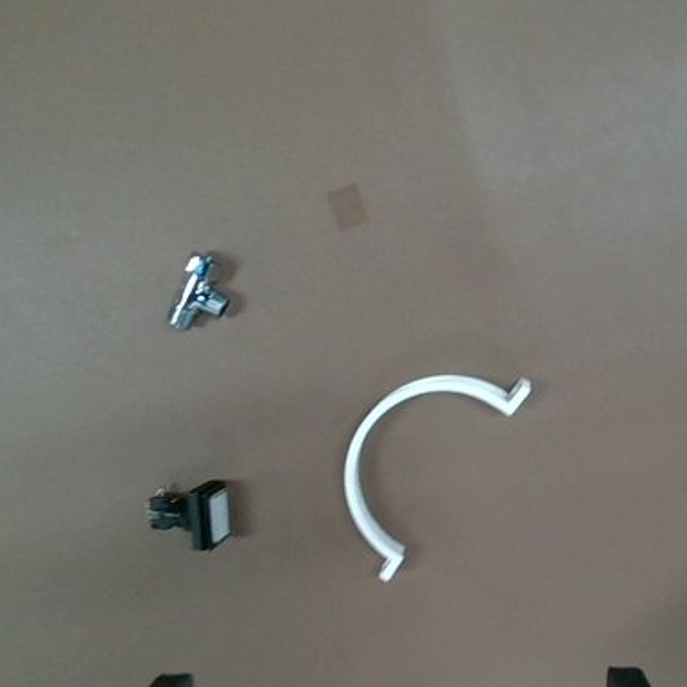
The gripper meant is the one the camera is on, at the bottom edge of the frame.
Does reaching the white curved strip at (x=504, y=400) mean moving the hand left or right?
right
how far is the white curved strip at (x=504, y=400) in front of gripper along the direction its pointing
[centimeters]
approx. 38.2 cm
